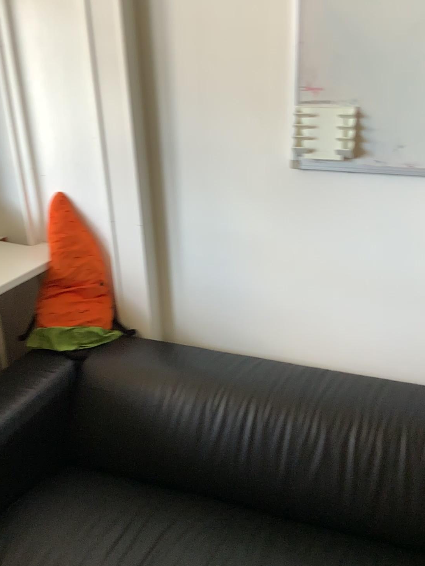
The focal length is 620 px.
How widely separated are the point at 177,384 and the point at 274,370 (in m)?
0.30

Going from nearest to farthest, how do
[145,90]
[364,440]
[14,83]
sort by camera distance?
1. [364,440]
2. [145,90]
3. [14,83]

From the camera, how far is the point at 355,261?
66.8 inches

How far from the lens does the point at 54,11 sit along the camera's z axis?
178 cm

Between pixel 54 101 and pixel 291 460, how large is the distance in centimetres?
127

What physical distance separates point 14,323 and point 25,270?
433 millimetres

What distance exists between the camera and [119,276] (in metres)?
2.03

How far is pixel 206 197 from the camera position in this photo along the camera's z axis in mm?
1825

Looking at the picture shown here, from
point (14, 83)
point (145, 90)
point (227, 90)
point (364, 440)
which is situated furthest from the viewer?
point (14, 83)

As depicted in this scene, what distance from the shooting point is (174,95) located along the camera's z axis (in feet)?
5.72

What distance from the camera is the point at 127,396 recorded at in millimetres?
1815

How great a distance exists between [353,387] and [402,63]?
88cm

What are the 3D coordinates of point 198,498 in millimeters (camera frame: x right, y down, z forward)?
(-40, 600, 1731)

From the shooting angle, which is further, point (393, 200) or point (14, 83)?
point (14, 83)

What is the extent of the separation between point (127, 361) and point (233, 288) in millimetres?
388

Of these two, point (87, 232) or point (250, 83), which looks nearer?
point (250, 83)

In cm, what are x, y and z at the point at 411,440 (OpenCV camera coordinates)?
(50, 39, 153)

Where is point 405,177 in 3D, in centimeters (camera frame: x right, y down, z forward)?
(49, -27, 155)

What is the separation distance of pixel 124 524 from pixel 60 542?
163mm

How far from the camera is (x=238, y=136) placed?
1.71 m

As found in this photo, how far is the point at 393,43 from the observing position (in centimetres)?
143

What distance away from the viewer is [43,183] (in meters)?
2.04

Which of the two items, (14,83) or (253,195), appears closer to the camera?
(253,195)
